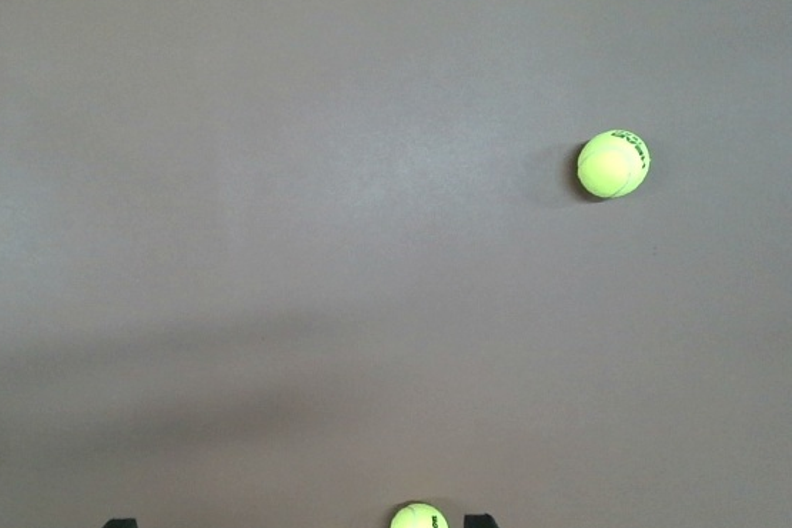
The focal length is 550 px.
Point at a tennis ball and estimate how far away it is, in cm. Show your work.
Location: (612, 163)
Edges: (590, 140), (635, 185)
Span in the image = √((635 − 590)² + (185 − 140)²) = 64 px
True span ≈ 6.4 cm
Depth = focal length × true span ÷ span in the image = 550 × 6.4 ÷ 64 = 55.0 cm
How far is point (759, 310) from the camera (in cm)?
62.0
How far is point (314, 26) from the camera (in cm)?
57.3
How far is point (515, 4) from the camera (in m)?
0.568
